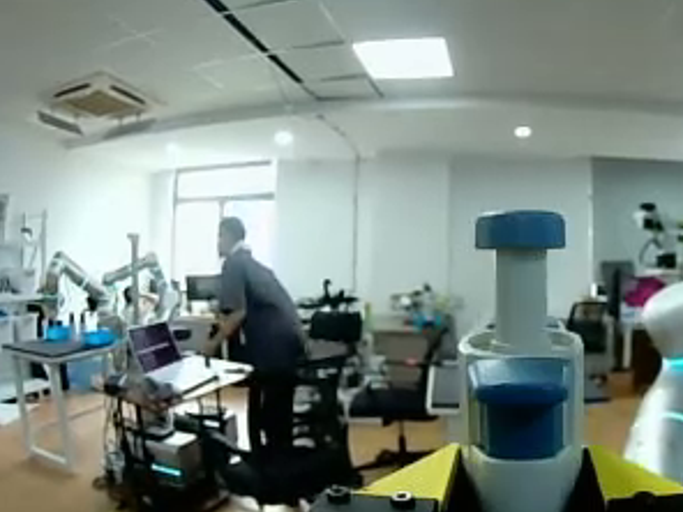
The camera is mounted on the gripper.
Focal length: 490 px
Checking pixel (139, 460) against pixel (178, 68), the one with less depth is pixel (139, 460).
Of pixel (374, 294) and pixel (368, 409), the camera is farther from pixel (374, 294).
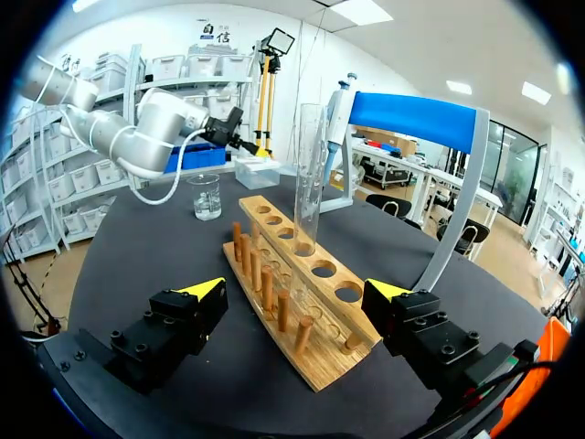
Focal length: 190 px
Checking pixel (424, 129) against the test tube near (307, 174), the one with less depth is the test tube near (307, 174).
Of pixel (419, 178) and pixel (229, 305), the camera is farther from pixel (419, 178).
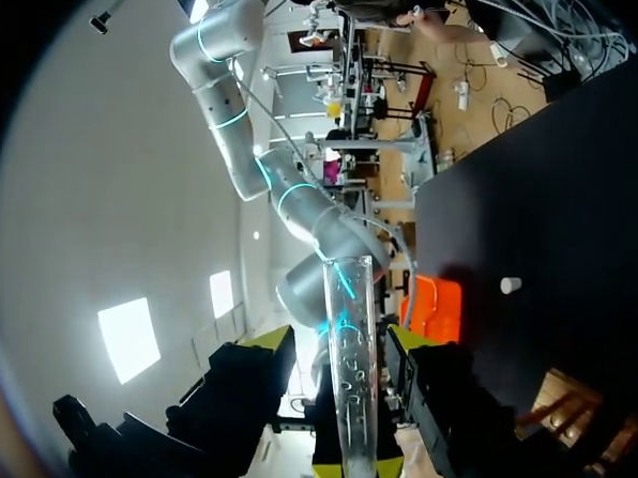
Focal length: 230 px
Checking pixel (491, 264) against pixel (459, 255), the one with less depth is pixel (491, 264).
Of pixel (401, 66) and pixel (438, 329), the camera is farther from pixel (401, 66).
